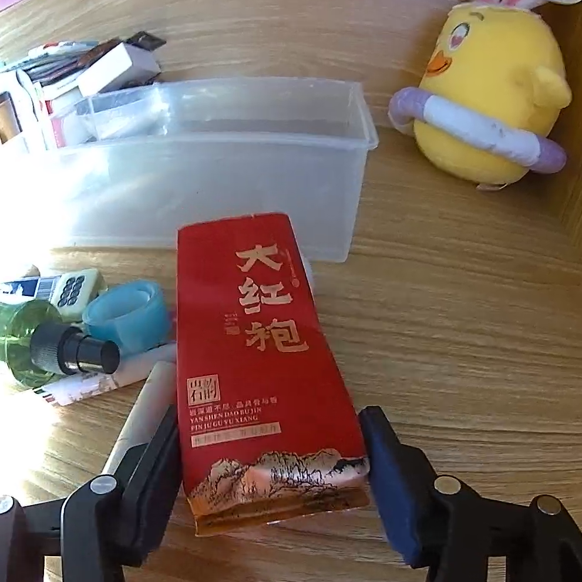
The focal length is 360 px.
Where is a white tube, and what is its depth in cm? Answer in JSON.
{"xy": [156, 395], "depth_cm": 13.0}
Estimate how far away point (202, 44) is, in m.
0.323
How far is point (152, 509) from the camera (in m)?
0.073
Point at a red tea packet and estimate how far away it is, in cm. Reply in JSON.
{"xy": [267, 421], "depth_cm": 9.9}
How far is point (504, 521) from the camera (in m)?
0.062
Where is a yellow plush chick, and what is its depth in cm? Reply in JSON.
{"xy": [495, 61], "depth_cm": 17.3}
